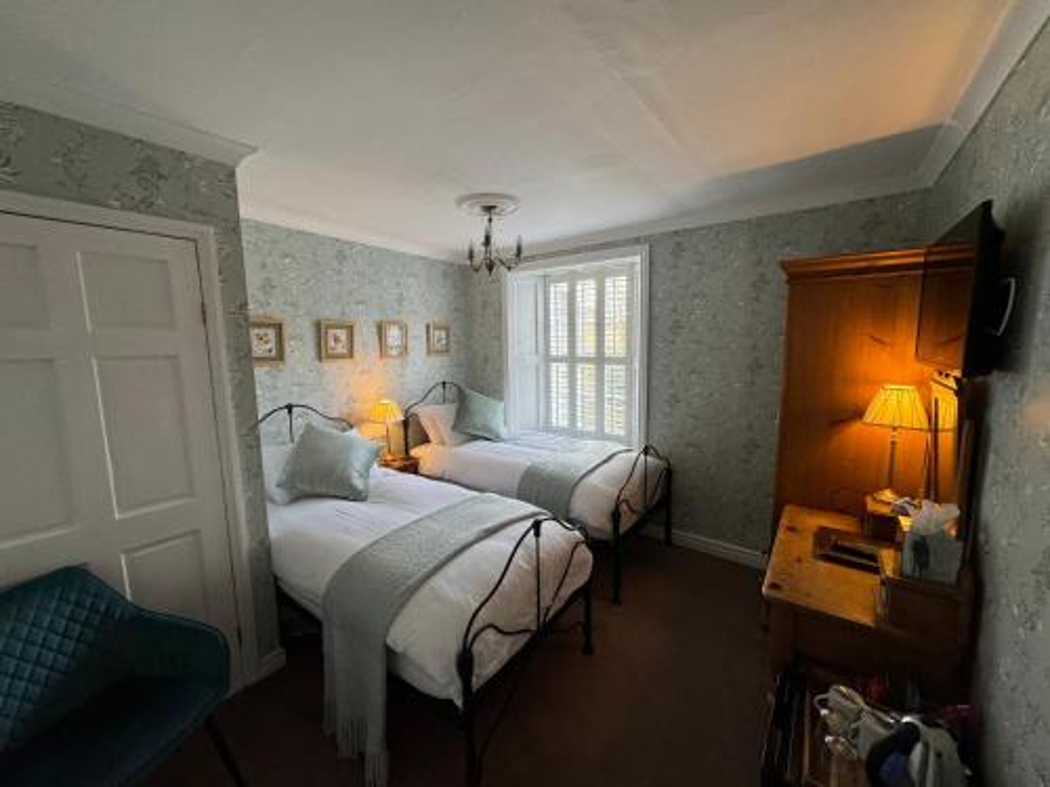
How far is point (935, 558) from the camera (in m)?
1.329
